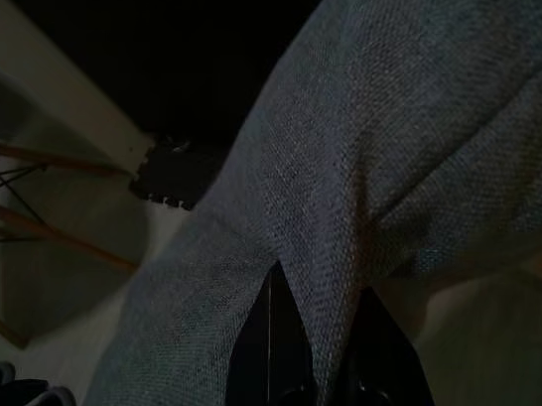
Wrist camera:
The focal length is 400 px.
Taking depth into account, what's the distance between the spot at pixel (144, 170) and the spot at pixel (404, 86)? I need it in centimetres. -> about 107.9 centimeters
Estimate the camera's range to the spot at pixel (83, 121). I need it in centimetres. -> about 95.2 centimeters
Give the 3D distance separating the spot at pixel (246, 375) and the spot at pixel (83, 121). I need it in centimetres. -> about 101.0 centimeters
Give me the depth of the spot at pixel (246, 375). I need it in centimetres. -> about 6.9 centimeters
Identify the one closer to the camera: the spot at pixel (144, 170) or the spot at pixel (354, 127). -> the spot at pixel (354, 127)
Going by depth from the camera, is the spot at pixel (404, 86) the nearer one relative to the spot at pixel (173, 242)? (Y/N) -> Y
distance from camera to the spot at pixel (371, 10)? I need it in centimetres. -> about 7.8 centimeters
